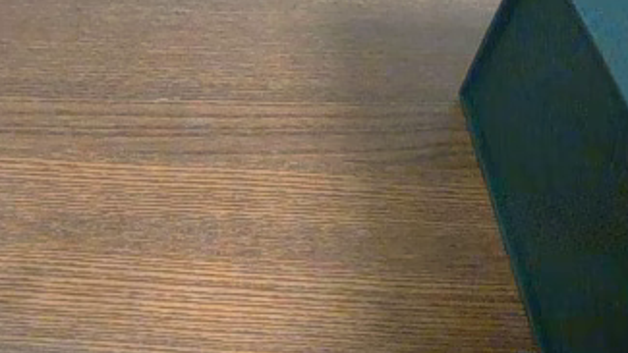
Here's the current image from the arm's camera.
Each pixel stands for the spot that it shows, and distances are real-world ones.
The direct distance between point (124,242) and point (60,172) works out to 4 cm.
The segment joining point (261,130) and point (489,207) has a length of 10 cm.
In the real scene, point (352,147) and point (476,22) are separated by 12 cm, point to point.
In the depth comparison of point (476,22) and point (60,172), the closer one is point (60,172).
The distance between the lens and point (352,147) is 28 cm.
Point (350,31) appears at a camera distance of 33 cm.
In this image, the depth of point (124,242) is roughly 23 cm.
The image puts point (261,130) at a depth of 28 cm.
